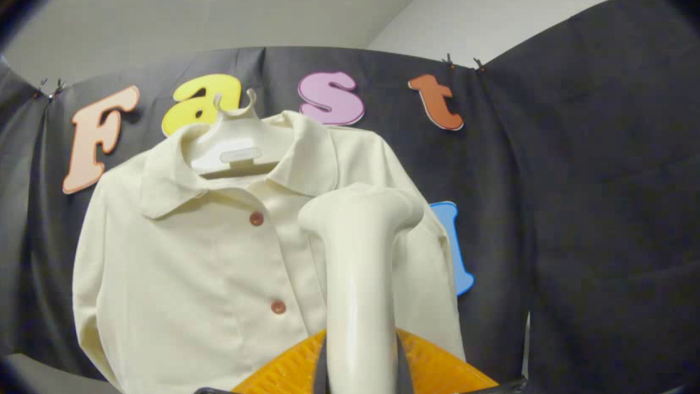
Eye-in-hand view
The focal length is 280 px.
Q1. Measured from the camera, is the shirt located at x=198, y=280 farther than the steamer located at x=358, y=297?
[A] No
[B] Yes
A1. [B]

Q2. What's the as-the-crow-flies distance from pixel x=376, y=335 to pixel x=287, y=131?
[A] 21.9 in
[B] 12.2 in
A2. [B]

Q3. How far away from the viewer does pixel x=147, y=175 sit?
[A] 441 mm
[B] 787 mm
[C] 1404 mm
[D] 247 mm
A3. [D]

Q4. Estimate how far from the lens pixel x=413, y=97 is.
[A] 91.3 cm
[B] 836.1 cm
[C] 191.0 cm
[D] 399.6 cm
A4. [A]

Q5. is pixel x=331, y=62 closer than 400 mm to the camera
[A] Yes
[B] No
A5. [B]

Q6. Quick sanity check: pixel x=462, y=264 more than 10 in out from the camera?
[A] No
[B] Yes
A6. [B]

